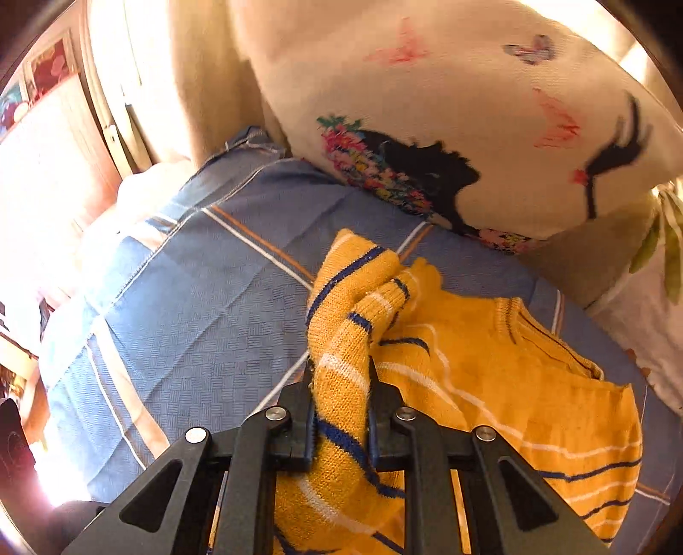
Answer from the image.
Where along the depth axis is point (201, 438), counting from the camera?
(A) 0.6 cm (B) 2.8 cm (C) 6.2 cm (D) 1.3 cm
C
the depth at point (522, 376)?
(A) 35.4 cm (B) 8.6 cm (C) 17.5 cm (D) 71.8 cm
C
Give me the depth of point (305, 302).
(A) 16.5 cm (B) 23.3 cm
B
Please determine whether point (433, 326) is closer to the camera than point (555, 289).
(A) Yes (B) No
A
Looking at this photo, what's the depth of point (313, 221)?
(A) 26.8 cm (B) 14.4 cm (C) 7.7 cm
A
